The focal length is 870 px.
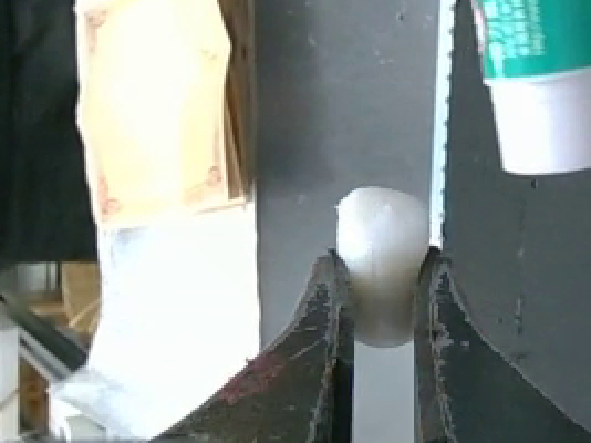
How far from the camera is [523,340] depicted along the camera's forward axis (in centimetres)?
37.1

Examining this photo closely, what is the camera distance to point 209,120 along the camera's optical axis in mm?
538

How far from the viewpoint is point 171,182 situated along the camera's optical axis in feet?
2.066

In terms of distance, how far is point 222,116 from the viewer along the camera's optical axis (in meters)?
0.516

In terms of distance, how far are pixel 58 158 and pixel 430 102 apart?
0.590 metres

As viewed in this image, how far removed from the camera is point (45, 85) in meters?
0.903

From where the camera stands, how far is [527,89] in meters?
0.116

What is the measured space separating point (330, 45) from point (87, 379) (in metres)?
0.426

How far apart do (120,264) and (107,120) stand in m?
0.131

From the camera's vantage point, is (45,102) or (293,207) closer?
(293,207)

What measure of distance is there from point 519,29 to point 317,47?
391mm

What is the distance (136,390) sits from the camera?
28.14 inches

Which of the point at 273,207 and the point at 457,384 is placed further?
the point at 273,207

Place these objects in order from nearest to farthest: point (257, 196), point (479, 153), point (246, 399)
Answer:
point (246, 399) → point (479, 153) → point (257, 196)

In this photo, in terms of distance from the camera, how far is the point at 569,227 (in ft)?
1.134

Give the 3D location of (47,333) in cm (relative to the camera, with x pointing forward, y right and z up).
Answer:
(95.3, -25.4, -11.4)

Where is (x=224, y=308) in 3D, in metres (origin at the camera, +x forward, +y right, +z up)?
(0.604, -0.046, -0.058)

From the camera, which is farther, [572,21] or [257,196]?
[257,196]

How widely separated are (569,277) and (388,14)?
17.2 cm

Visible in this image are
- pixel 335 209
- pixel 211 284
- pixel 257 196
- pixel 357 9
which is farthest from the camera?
pixel 211 284

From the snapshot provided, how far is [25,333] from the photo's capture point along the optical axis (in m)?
0.966

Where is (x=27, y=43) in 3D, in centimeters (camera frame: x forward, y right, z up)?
(90.4, -26.7, 18.0)

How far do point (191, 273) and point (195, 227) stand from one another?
3.6 cm
